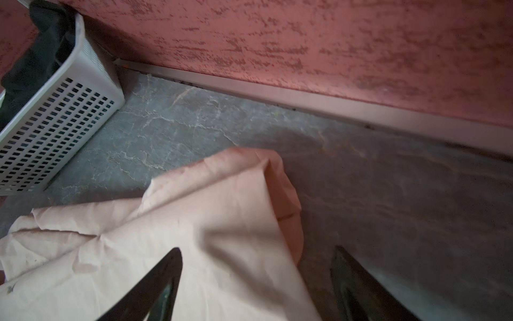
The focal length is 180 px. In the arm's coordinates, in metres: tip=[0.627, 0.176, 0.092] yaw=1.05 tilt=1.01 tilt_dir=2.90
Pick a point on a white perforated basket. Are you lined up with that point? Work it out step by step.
White perforated basket: pixel (79, 98)
Spot straight below the gripper: (284, 258)
Offset right in the picture ≈ -0.329 m
Offset up in the picture ≈ 0.231 m
Picture right, in the arm's axes = (cos(yaw), sin(yaw)) = (cos(1.05), sin(1.05)) = (0.498, 0.867)
Picture up, in the arm's axes = (-sin(yaw), cos(yaw)) = (-0.867, 0.498)
Move = offset right × picture right + offset up × picture up = -0.329 × (0.498, 0.867) + 0.231 × (-0.867, 0.498) = (-0.364, -0.170) m
Goal = tip + move = (0.627, 0.176) + (-0.364, -0.170) = (0.263, 0.006) m
Distance to move = √((-0.364)² + (-0.170)²) = 0.402 m
Lined up (within 0.02 m)? 0.402 ≥ 0.02, so no
